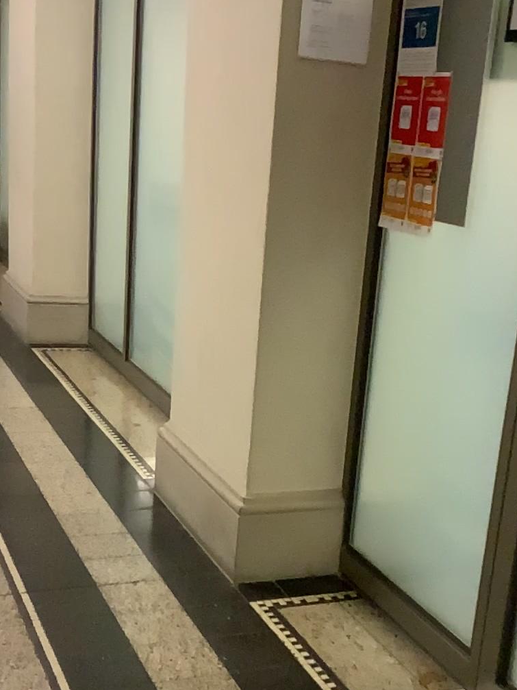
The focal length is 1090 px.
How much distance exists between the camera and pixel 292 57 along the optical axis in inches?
121

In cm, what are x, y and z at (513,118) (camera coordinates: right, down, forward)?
(60, -53, 260)

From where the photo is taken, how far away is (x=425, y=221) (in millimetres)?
2987

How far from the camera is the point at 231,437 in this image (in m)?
3.38

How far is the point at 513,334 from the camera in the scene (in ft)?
8.26

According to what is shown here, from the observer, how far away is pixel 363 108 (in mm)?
3158

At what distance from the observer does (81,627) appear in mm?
2898

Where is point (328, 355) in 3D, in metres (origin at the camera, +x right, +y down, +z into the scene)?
(0.21, 0.03, 3.29)

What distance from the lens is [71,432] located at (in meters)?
4.73

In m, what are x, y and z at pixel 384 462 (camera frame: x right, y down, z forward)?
(0.38, 0.36, 3.27)

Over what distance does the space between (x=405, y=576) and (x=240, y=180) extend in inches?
50.5

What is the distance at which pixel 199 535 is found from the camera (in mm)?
3516

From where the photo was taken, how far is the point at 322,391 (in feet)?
10.9
